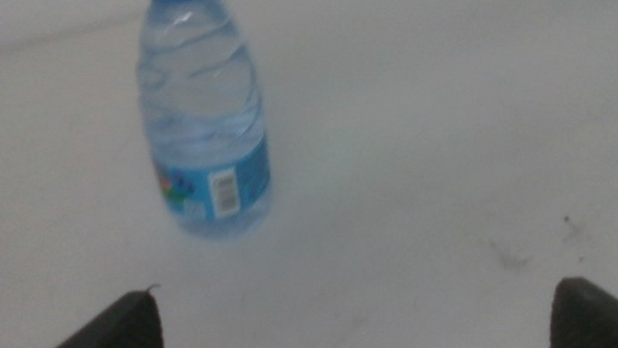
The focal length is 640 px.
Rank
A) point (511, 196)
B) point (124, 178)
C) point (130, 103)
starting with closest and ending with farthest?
1. point (511, 196)
2. point (124, 178)
3. point (130, 103)

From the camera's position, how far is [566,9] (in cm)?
55.0

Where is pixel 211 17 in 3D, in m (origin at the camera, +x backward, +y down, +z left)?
(-0.306, -0.074, 0.046)

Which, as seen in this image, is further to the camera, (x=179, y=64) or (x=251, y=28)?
(x=251, y=28)

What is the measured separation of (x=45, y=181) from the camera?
435 millimetres

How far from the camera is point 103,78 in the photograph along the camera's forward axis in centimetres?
51.5

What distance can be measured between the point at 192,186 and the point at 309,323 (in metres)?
0.097

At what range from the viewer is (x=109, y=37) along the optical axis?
557 mm

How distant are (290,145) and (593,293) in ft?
1.139

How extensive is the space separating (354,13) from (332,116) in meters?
0.143

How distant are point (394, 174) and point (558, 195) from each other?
0.104 metres

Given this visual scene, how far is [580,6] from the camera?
1.806 ft

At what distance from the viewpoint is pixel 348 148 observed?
43.8cm

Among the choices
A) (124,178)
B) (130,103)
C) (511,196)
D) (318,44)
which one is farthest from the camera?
(318,44)

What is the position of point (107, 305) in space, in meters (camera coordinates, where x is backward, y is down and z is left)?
(-0.362, 0.073, 0.111)

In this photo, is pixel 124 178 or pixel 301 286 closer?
pixel 301 286

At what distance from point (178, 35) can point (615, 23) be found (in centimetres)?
39.8

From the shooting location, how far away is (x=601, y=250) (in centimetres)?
36.1

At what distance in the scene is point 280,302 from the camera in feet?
1.159

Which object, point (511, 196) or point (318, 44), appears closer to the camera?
point (511, 196)

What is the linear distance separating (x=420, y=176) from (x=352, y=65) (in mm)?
134

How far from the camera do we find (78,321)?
355mm

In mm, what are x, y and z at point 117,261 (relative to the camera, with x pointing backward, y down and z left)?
(-383, 51, 112)
